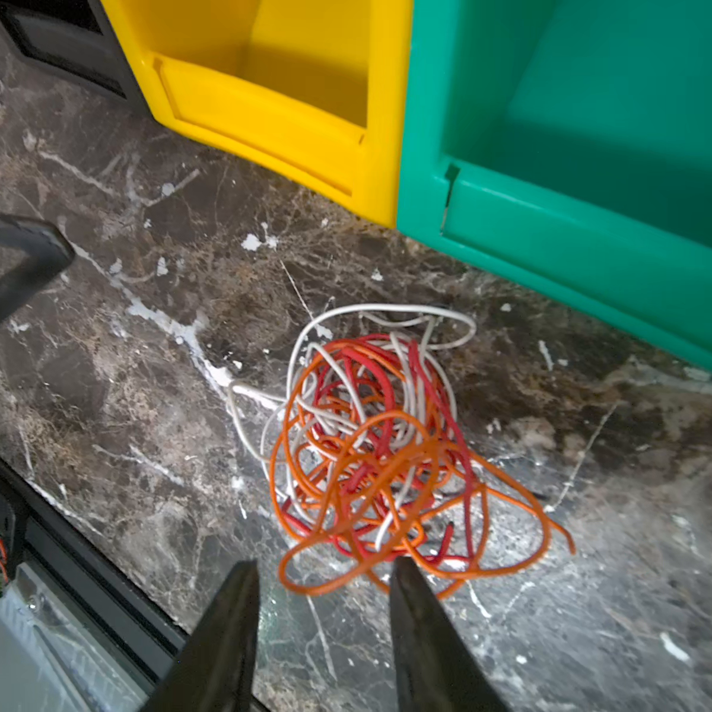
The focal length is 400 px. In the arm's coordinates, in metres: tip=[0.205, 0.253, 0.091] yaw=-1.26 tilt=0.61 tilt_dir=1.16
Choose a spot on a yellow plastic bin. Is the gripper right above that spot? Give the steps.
Yellow plastic bin: pixel (223, 53)
Spot straight below the gripper: (394, 497)
Offset right in the picture ≈ -0.083 m
Offset up in the picture ≈ 0.166 m
Picture right, in the arm's axes = (cos(yaw), sin(yaw)) = (cos(-1.26), sin(-1.26)) = (0.306, -0.952)
Picture up, in the arm's axes = (-sin(yaw), cos(yaw)) = (0.952, 0.306)
Move = offset right · picture right + offset up · picture up = -0.083 · (0.306, -0.952) + 0.166 · (0.952, 0.306) = (0.133, 0.130) m
Target = tip + move = (0.205, 0.253) + (0.133, 0.130) = (0.338, 0.383) m
Length of the move = √(0.133² + 0.130²) = 0.186 m
Lined up (within 0.02 m)? 0.186 ≥ 0.02, so no
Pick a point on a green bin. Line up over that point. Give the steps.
Green bin: pixel (651, 152)
Spot straight below the gripper: (394, 497)
Offset right in the picture ≈ 0.071 m
Offset up in the picture ≈ 0.107 m
Picture right, in the arm's axes = (cos(yaw), sin(yaw)) = (cos(-1.26), sin(-1.26)) = (0.306, -0.952)
Picture up, in the arm's axes = (-sin(yaw), cos(yaw)) = (0.952, 0.306)
Move = offset right · picture right + offset up · picture up = 0.071 · (0.306, -0.952) + 0.107 · (0.952, 0.306) = (0.124, -0.035) m
Target = tip + move = (0.205, 0.253) + (0.124, -0.035) = (0.329, 0.218) m
Length of the move = √(0.124² + (-0.035)²) = 0.129 m
Lined up before the move (within 0.02 m)? 0.129 ≥ 0.02, so no
